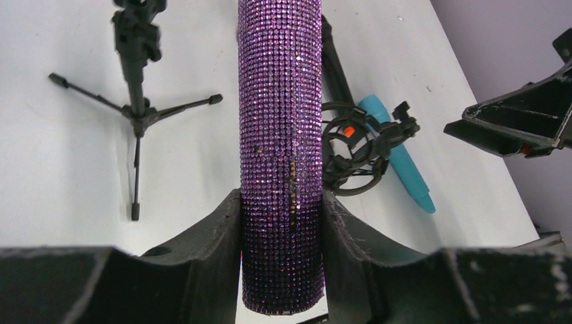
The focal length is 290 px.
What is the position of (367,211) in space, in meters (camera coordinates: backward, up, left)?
(-0.477, -0.081, -0.130)

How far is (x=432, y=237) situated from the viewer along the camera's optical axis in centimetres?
50.7

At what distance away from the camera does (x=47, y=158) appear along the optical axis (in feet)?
1.11

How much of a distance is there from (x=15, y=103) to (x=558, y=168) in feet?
3.16

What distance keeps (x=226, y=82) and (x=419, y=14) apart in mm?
584

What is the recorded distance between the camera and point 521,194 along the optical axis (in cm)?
69.4

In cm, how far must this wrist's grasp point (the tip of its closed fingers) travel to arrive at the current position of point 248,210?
3.2

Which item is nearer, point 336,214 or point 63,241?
point 336,214

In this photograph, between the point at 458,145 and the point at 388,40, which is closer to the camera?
the point at 458,145

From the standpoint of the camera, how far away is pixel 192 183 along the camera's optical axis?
39.0 cm

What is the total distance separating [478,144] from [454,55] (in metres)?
0.48

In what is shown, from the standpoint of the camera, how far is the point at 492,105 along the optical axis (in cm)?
29.7

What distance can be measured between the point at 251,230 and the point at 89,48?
17.62 inches

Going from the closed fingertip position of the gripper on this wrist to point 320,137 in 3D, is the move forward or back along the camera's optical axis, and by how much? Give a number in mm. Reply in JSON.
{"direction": "back", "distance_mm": 21}

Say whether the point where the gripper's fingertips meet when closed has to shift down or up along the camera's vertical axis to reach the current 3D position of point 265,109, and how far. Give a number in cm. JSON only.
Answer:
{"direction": "up", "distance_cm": 4.1}

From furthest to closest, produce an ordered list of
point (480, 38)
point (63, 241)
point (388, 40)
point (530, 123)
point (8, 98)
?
point (480, 38), point (388, 40), point (8, 98), point (63, 241), point (530, 123)

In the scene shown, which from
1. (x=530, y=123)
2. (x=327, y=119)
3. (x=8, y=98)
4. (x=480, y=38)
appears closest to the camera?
(x=530, y=123)

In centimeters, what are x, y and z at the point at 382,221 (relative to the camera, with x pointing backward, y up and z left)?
(-48.1, -9.9, -15.7)

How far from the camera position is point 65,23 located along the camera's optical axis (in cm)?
40.3

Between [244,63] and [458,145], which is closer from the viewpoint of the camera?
[244,63]

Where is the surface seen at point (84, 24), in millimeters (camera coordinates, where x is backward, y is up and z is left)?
(-412, 198, 292)

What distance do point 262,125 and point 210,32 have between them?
1.432 ft

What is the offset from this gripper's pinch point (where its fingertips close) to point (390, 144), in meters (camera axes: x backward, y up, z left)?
(-0.145, 0.037, -0.105)

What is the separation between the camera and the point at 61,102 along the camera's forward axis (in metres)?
0.36

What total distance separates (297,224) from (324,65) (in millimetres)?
478

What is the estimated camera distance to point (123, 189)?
357 mm

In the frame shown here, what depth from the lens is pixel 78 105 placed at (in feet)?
1.22
